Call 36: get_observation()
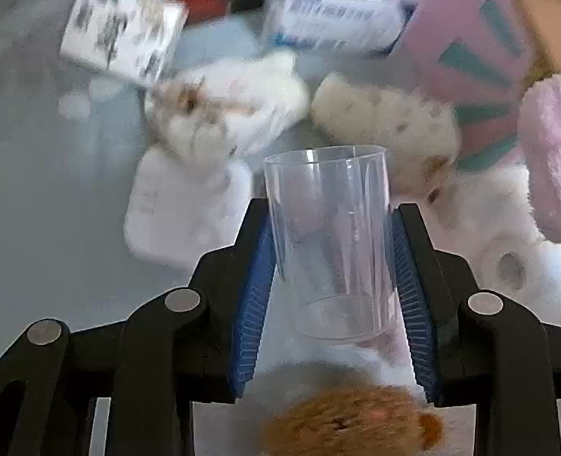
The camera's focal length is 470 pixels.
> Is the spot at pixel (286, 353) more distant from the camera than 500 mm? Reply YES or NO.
NO.
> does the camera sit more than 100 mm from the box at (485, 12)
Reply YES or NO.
YES.
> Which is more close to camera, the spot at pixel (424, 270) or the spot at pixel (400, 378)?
spot at pixel (424, 270)
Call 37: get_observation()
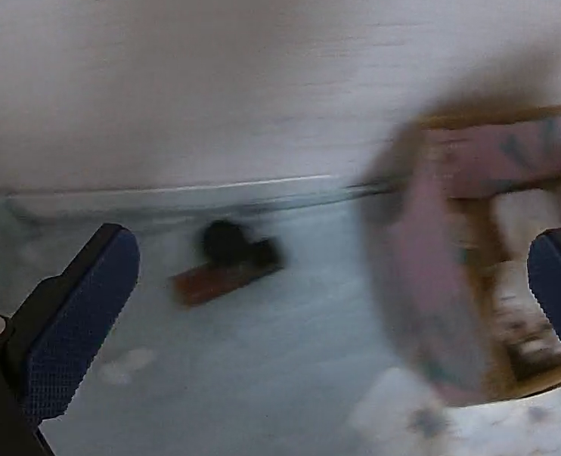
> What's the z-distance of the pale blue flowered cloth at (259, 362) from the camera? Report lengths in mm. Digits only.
323
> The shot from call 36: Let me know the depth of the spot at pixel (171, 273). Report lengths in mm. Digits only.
233
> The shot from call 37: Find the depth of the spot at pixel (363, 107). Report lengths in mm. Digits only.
256
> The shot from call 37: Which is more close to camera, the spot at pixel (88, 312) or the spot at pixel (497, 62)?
spot at pixel (88, 312)
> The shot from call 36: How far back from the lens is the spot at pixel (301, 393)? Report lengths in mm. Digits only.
230
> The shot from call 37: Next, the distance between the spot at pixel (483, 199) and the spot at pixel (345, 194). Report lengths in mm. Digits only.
117
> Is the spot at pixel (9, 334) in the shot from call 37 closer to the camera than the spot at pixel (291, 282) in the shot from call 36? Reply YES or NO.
YES.
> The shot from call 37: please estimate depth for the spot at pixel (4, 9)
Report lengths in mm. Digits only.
166
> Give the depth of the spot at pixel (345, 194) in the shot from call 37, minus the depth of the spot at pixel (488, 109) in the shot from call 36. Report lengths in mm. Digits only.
101
